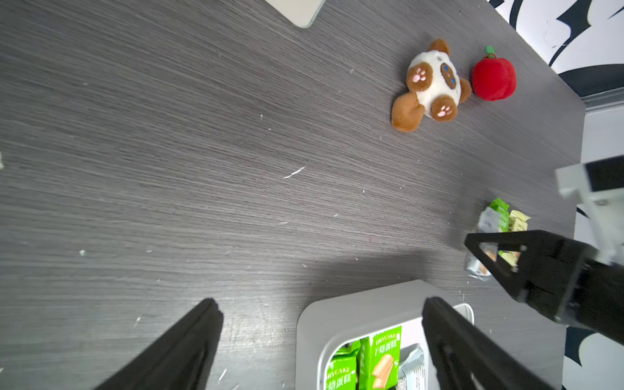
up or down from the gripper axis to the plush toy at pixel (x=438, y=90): Up
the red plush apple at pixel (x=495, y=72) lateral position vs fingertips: 25.5 cm right
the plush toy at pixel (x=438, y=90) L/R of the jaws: Right
